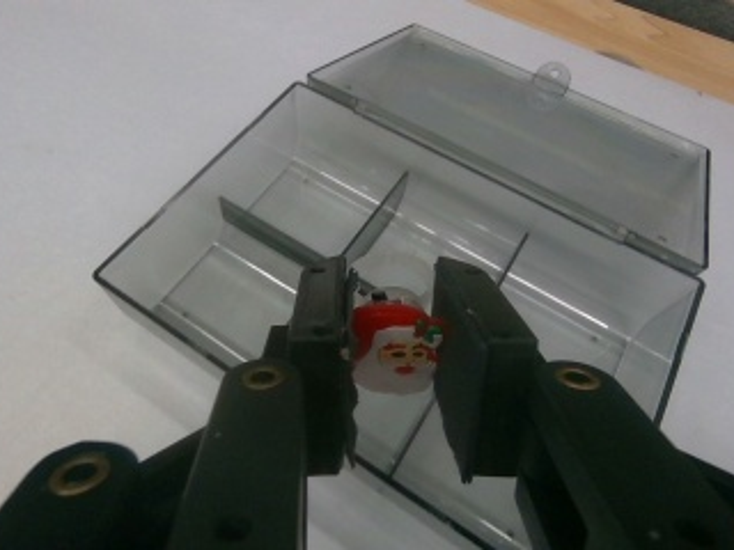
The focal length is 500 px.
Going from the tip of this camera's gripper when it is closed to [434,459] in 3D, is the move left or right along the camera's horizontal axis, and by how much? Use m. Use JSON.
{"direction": "right", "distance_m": 0.022}

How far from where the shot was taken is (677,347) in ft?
0.56

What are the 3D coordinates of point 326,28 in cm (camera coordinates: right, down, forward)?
(-2.5, -15.4, 30.9)

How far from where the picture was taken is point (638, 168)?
27.1 cm

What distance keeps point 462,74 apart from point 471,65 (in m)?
0.01

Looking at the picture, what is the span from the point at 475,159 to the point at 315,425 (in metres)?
0.16

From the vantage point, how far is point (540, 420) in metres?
0.07

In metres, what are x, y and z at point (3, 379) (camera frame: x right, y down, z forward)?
(-0.144, 0.041, 0.188)

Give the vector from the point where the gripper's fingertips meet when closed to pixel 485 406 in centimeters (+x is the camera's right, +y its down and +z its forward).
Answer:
(1.5, 1.2, -3.6)

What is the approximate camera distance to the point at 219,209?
0.21 m

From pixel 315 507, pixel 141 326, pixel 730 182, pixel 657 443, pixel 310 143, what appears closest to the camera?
pixel 657 443

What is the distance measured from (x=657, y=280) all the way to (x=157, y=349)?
199 mm

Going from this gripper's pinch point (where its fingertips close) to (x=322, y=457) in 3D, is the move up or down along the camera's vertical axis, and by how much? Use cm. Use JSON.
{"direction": "down", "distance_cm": 2.1}

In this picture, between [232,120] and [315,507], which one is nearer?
[315,507]

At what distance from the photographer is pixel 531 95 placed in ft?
0.95

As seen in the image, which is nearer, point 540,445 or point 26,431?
point 540,445

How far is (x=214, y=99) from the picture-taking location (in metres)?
0.27

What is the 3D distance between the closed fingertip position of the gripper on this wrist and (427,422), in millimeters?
97

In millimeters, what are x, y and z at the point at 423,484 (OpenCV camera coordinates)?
(20, 77, 184)

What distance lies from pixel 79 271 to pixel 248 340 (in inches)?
3.32

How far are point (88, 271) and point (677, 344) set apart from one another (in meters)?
0.23

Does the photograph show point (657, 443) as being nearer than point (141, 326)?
Yes

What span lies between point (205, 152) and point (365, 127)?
8.9cm

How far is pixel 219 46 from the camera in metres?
0.29

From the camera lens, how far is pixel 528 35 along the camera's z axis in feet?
1.05

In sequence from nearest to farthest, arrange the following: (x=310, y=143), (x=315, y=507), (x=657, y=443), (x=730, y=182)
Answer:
(x=657, y=443) < (x=315, y=507) < (x=310, y=143) < (x=730, y=182)

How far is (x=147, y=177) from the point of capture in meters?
0.24
